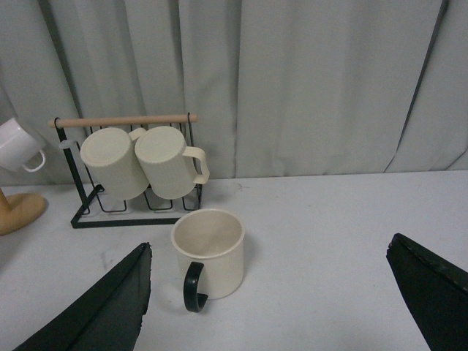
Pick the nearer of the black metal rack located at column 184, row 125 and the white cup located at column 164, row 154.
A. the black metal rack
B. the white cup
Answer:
B
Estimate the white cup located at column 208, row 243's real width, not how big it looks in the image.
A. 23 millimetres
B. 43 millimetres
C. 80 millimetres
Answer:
C
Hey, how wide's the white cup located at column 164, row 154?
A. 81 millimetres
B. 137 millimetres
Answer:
A
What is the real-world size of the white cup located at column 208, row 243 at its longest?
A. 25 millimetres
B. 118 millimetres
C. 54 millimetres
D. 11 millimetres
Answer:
B
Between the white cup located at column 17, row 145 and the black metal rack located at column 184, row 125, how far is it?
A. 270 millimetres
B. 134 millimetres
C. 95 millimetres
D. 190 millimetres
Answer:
A
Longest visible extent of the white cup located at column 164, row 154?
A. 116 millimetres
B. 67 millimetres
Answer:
A
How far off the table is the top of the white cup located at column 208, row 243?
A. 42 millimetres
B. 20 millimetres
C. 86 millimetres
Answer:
C
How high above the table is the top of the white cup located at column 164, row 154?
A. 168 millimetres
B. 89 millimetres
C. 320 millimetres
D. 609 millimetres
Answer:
A
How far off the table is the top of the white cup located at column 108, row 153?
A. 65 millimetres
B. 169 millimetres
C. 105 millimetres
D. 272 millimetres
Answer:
B
